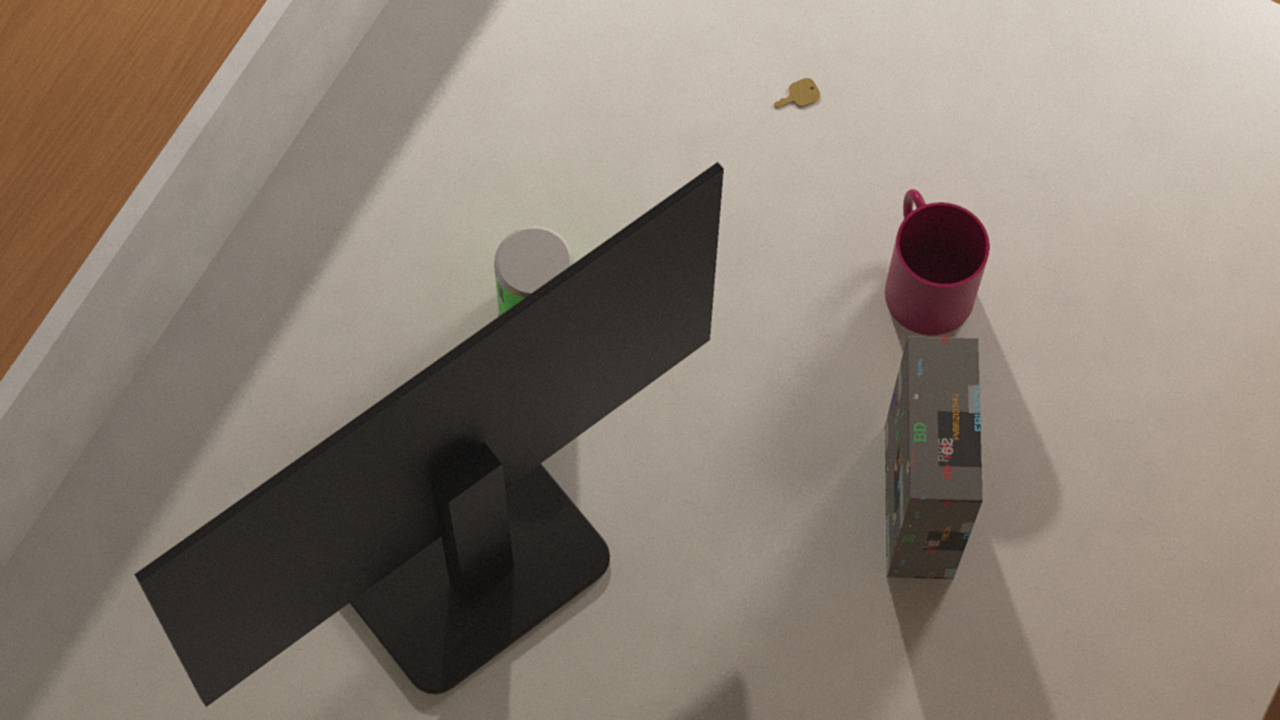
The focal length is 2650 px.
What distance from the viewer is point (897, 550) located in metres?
2.371

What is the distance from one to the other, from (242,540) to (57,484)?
517 mm

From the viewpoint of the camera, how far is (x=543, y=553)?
8.001 feet

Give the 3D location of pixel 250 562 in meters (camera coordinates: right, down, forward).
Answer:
(-0.302, 0.157, 2.056)

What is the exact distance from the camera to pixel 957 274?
2559 millimetres

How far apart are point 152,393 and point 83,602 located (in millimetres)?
212

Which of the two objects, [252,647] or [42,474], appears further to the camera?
[42,474]

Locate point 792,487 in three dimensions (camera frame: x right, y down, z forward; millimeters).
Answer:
(142, 119, 2477)

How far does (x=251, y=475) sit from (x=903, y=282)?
634 mm

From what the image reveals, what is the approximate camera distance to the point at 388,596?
7.944ft

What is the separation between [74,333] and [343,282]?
310 millimetres

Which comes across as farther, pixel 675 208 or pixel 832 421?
pixel 832 421

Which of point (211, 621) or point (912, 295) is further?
point (912, 295)

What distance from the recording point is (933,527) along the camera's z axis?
231.2 centimetres

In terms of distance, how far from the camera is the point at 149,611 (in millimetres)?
2424

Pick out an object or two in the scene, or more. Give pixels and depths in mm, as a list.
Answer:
- monitor [450, 477]: 2179 mm
- key [801, 93]: 2636 mm

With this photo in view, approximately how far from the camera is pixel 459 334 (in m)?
2.535

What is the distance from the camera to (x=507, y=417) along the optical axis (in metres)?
2.189
